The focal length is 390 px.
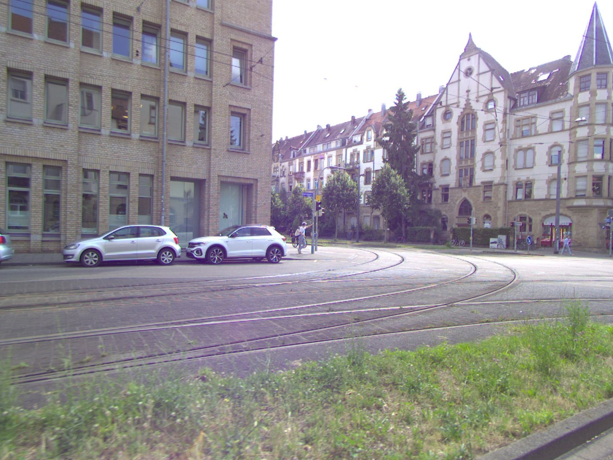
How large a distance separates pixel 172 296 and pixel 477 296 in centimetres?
663

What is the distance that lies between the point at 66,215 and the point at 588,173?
4672 cm

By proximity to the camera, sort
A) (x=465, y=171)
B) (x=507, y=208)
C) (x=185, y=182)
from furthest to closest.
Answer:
1. (x=465, y=171)
2. (x=507, y=208)
3. (x=185, y=182)

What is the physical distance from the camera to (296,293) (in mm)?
8409

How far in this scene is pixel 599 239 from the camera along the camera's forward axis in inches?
1655

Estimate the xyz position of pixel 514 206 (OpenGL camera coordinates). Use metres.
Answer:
(24.36, 2.59, -47.06)

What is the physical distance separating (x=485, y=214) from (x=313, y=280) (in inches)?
1869

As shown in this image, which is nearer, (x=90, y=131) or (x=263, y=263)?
(x=263, y=263)

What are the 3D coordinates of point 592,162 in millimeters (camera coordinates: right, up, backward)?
(29051, 6591, -41125)

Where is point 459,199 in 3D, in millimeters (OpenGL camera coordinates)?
(19814, 3866, -51700)

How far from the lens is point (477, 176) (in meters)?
49.5

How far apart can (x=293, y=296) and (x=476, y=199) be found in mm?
47016

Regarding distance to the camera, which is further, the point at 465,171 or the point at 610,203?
the point at 465,171

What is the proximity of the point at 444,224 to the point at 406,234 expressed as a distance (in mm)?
5557

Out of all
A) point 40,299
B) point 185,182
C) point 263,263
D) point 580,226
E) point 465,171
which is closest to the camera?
point 40,299

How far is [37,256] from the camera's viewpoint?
13.6m

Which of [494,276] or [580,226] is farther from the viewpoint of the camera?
[580,226]

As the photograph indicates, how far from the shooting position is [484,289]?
993cm

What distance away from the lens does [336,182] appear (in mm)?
47880

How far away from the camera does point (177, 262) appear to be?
1423 centimetres

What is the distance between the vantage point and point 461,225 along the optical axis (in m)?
46.1

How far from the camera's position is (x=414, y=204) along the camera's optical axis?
53564mm

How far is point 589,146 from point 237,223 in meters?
44.3
